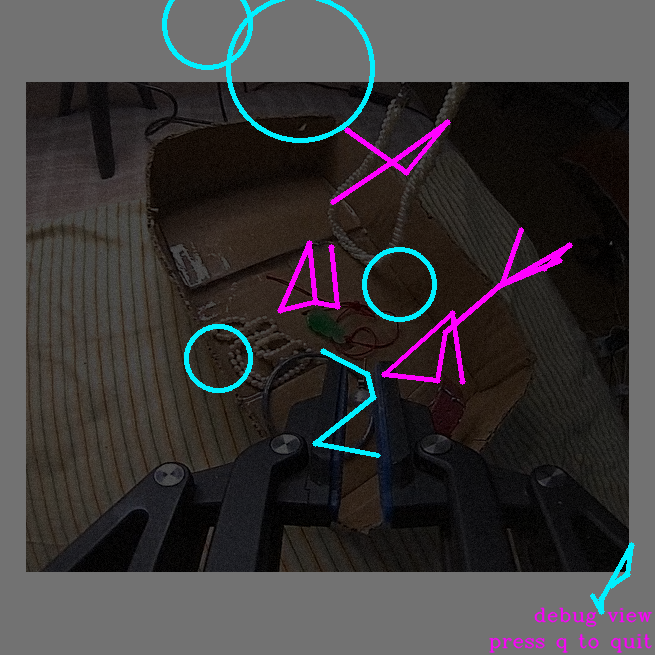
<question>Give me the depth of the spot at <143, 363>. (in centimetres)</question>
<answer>Approximately 21.5 centimetres.</answer>
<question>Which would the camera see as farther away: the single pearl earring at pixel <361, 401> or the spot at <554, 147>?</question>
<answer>The spot at <554, 147>.</answer>
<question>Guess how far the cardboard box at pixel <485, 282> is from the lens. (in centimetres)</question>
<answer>Approximately 24.2 centimetres.</answer>
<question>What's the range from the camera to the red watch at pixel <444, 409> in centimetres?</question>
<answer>Approximately 18.9 centimetres.</answer>
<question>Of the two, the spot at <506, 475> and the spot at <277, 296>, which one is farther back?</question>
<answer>The spot at <277, 296>.</answer>
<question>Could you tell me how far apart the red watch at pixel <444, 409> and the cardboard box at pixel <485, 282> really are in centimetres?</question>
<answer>Approximately 10.3 centimetres.</answer>
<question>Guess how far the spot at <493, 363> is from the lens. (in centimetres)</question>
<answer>Approximately 25.4 centimetres.</answer>
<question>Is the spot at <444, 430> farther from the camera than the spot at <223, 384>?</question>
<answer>No.</answer>
